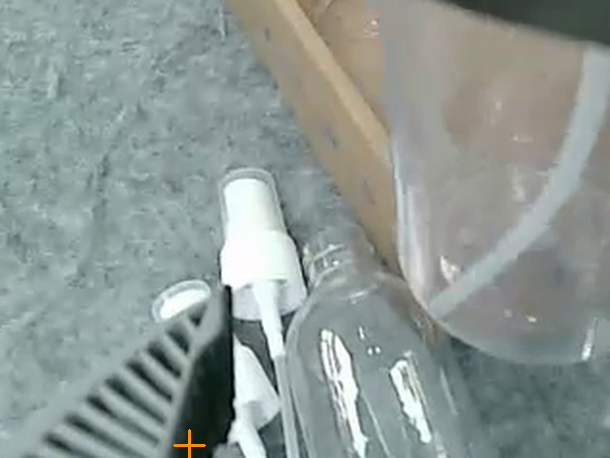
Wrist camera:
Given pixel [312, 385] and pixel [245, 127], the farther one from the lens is pixel [245, 127].
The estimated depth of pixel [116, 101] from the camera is 11.3in.
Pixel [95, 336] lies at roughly 9.7in from the camera.
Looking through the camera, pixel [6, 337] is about 9.8in away.
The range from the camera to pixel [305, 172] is 10.7in.
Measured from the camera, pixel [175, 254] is 10.3in away.
